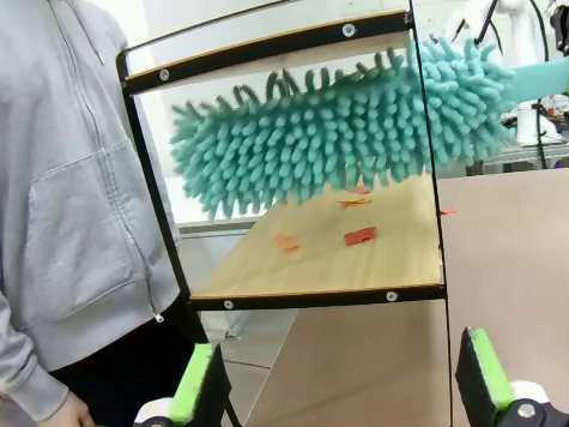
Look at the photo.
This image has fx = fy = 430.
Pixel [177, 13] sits two hundred seven centimetres from the camera.
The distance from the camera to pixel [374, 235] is thirty-eight centimetres.
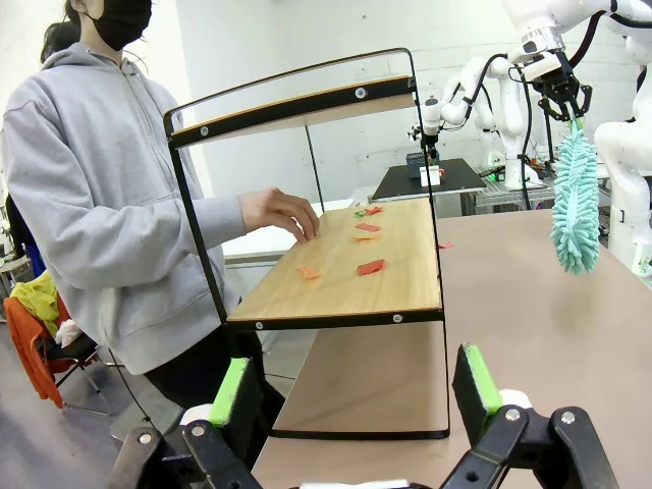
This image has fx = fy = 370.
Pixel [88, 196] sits forty-four centimetres from the camera.
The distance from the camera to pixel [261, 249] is one hundred eleven centimetres.
